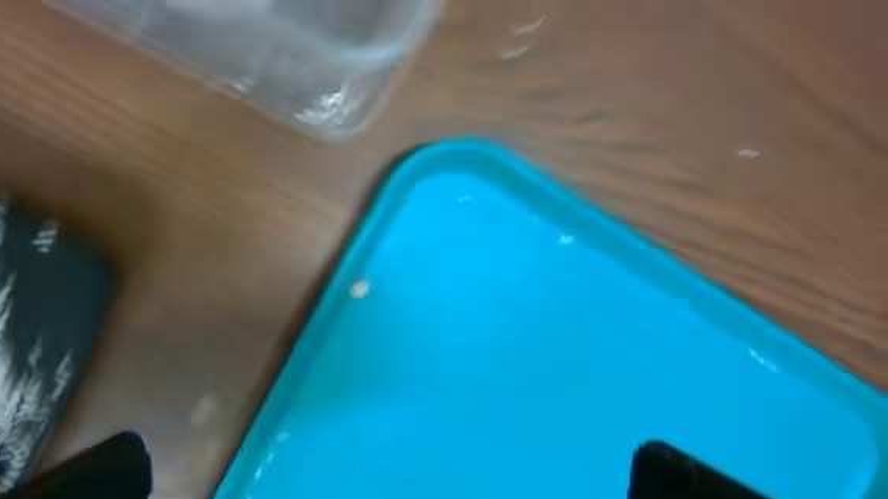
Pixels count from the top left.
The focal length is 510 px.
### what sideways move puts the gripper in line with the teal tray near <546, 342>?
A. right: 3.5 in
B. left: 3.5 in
A. right: 3.5 in

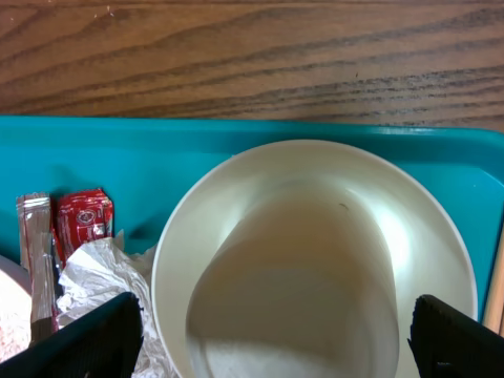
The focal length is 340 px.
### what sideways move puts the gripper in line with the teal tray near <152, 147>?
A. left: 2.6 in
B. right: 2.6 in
A. left: 2.6 in

